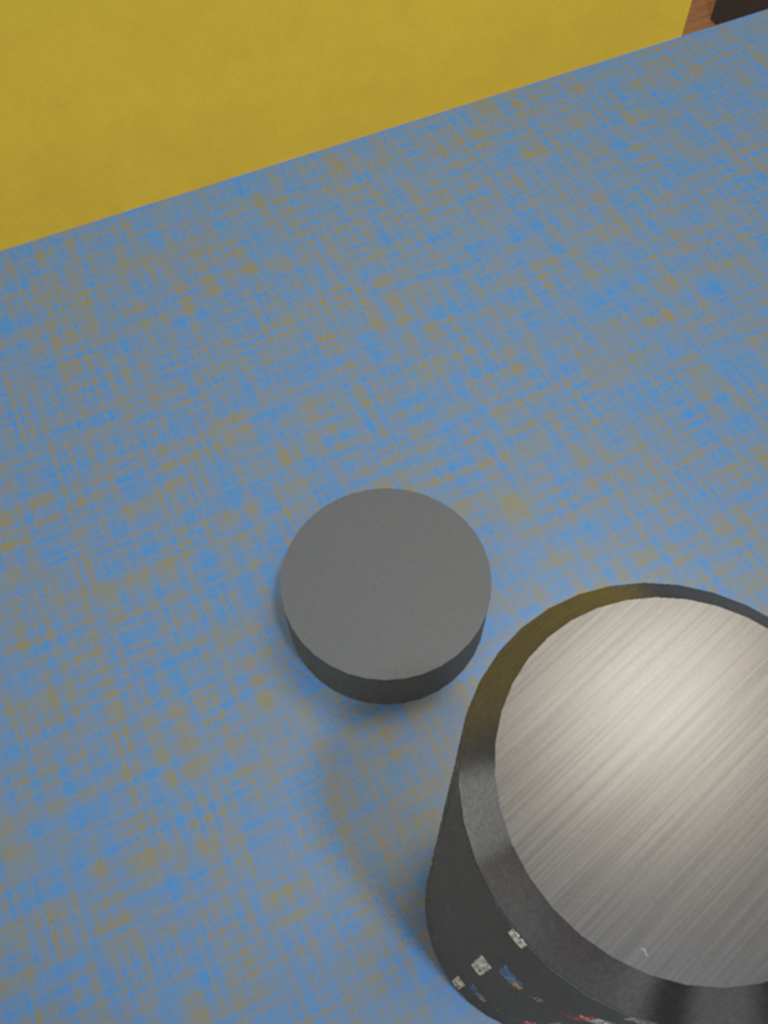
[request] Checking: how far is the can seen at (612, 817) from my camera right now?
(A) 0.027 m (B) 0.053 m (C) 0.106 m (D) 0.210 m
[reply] (C) 0.106 m
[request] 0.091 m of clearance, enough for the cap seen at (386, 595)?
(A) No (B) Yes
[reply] (B) Yes
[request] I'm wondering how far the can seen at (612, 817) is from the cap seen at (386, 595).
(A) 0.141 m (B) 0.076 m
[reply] (A) 0.141 m
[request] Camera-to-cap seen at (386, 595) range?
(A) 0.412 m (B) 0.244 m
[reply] (B) 0.244 m
